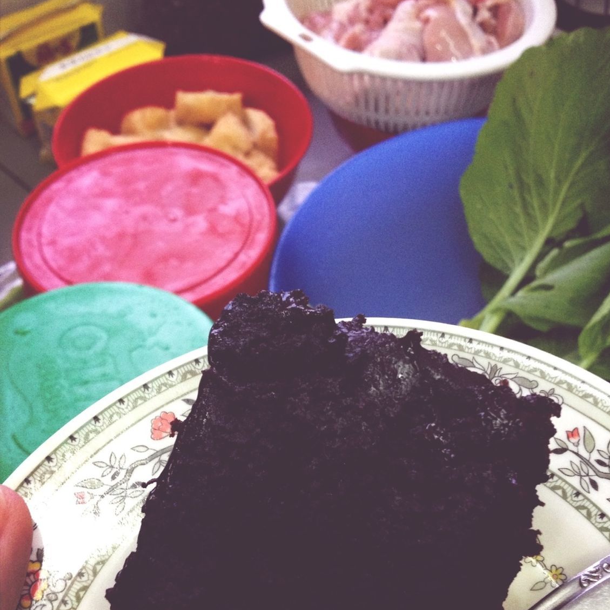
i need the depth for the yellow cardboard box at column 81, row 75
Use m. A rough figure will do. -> Close to 0.68 m.
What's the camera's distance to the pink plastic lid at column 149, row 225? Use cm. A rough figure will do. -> About 59 cm from the camera.
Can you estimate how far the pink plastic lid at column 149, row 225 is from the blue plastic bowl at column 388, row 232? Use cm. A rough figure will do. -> Roughly 15 cm.
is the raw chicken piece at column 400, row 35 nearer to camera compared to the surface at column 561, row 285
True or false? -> false
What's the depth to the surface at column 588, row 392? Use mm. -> The depth is 444 mm.
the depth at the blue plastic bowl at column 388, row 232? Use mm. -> It's about 616 mm away.
